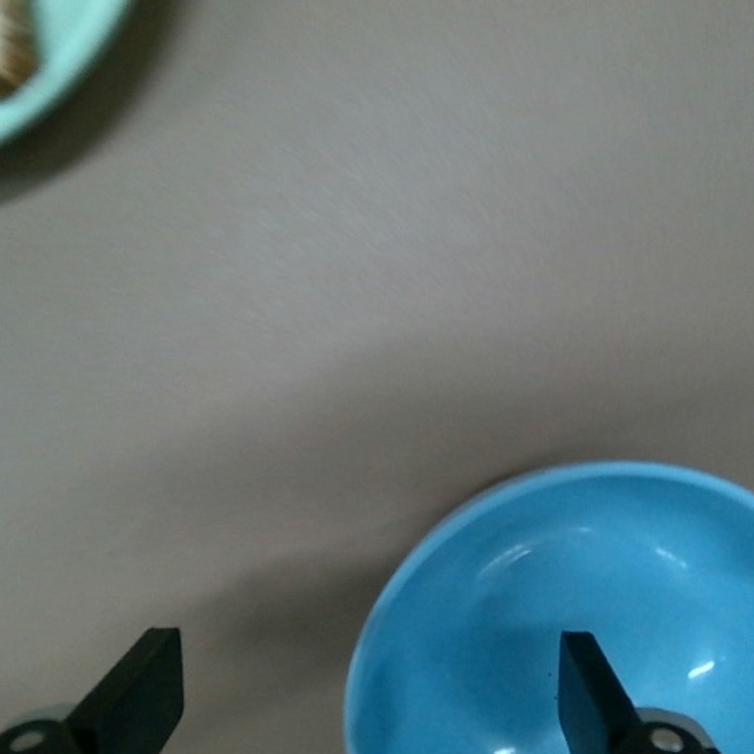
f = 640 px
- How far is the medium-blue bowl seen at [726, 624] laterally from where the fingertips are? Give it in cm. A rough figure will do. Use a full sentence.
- The arm's lateral step to align the jaws with the medium-blue bowl seen at [726, 624] is 10cm to the right.
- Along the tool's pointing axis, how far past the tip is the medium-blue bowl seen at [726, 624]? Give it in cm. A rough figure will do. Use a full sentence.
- The approach-axis offset between the TCP and the medium-blue bowl seen at [726, 624] is 3cm.
